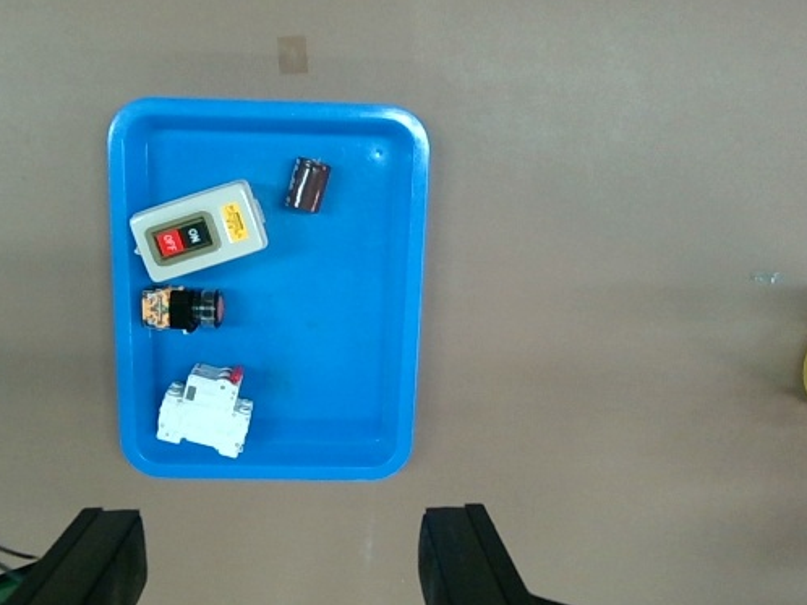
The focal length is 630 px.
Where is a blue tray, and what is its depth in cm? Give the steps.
Position in the image: (320, 328)
Edge pixels: (263, 477), (269, 102)
Size in pixels = sqrt((269 - 263)**2 + (477 - 102)**2) = 375 px
Real size ~ 32.7 cm
Depth = focal length * real size / size in pixels = 630 * 32.7 / 375 = 54.9 cm
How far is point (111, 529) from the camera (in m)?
0.156
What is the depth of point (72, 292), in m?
0.561
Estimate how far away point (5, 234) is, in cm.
54.8
